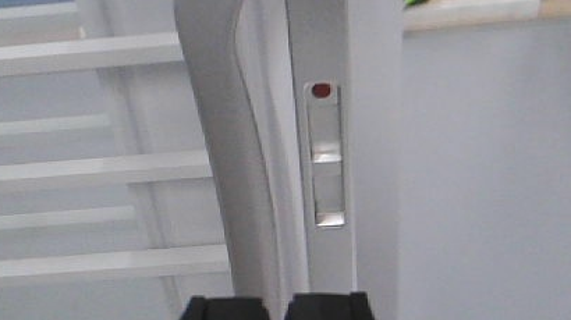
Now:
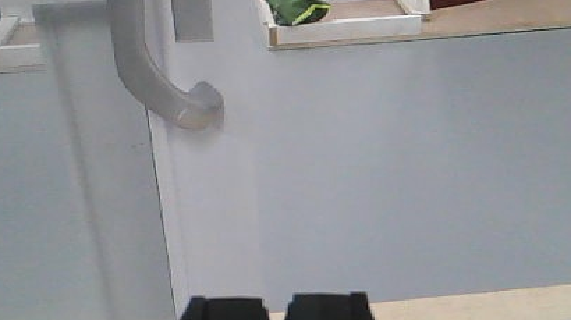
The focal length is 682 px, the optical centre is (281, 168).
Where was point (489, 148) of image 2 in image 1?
out of view
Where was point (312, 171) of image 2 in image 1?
[414, 190]
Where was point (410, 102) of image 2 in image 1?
[525, 102]
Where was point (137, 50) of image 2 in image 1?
out of view
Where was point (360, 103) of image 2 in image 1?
[467, 104]
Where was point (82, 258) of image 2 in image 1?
out of view
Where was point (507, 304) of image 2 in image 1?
out of view
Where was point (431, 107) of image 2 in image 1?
[549, 109]
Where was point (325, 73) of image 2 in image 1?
[428, 64]
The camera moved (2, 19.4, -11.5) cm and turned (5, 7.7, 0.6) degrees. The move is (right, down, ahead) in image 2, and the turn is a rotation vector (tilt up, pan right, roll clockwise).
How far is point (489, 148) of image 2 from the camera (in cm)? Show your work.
Same point in image 1: out of view, so can't triangulate
Estimated depth ≈ 195.5 cm
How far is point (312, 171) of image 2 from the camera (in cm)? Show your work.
Same point in image 1: (414, 190)
Lens distortion: small
Without the rotation = (414, 190) rotated by (-5, -7.7, -0.6) degrees = (322, 248)
Disparity in y = 248 - 171 = 77 px
Pixels from centre = 248 - 168 = 80 px
Depth = (focal length · move down - pixels from centre · move ahead) / disparity = (682 · 19.4 - 80 · (-11.5)) / 77 = (13230.8 - (-920)) / 77 = 14150.8 / 77 = 183.8 cm
